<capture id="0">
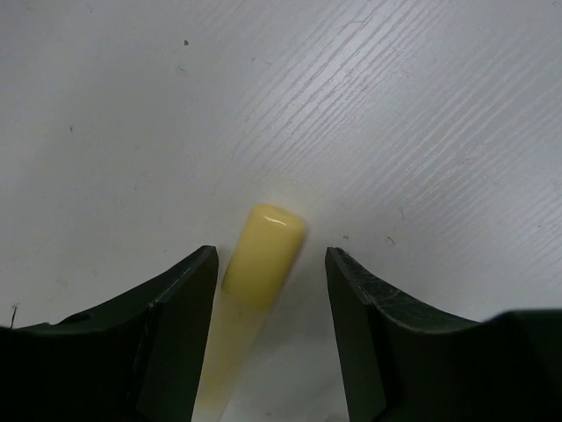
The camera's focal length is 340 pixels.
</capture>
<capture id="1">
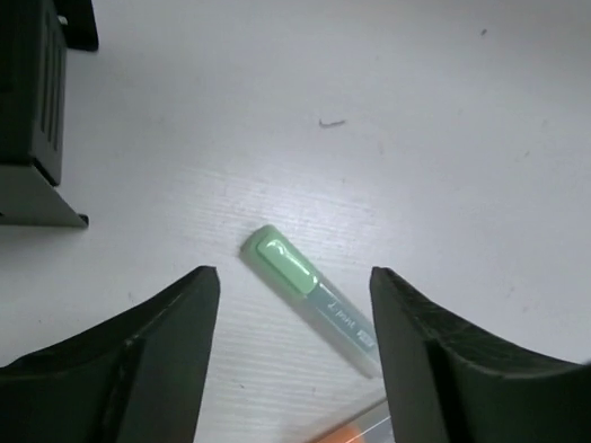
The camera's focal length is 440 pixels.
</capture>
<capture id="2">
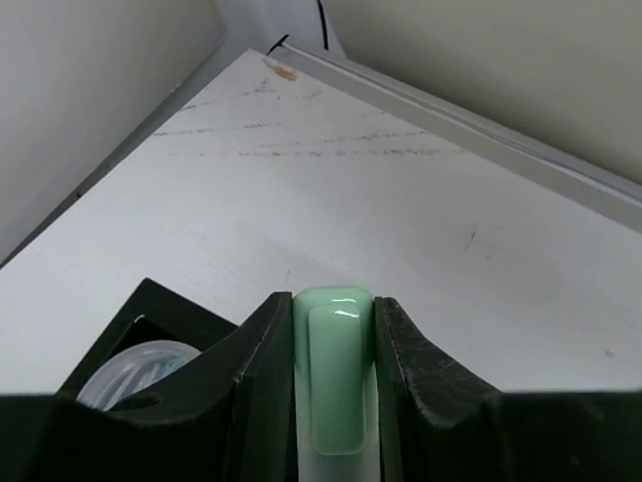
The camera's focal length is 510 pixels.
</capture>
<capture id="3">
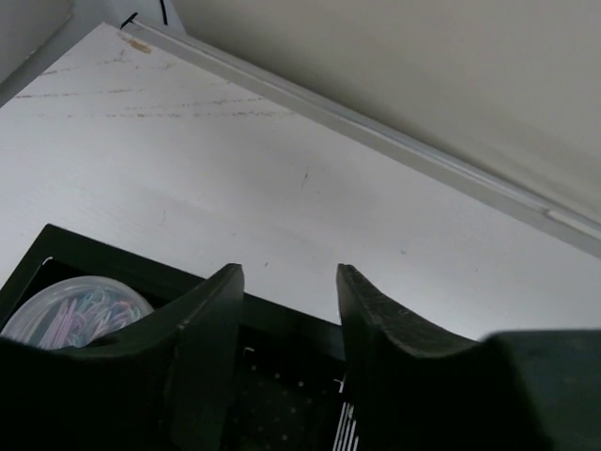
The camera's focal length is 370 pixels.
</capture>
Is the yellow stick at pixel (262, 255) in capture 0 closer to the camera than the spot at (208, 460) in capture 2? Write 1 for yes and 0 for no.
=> 0
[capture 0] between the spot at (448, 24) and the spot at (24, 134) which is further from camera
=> the spot at (24, 134)
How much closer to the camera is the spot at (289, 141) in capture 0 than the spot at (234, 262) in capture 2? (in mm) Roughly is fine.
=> 234mm
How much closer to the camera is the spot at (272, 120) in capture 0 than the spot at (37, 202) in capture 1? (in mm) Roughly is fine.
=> 24mm
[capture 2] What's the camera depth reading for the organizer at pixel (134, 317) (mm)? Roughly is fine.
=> approx. 218mm
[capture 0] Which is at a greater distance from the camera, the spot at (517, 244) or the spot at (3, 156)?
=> the spot at (3, 156)
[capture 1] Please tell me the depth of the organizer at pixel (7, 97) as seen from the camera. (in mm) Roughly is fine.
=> approx. 115mm
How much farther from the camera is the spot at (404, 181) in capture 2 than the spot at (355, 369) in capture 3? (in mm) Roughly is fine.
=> 283mm
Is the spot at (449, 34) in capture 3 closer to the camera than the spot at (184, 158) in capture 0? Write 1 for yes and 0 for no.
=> 0
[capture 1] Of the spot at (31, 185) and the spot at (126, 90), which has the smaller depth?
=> the spot at (31, 185)
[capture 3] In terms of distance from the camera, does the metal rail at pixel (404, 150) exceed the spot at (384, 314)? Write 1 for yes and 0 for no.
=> 1
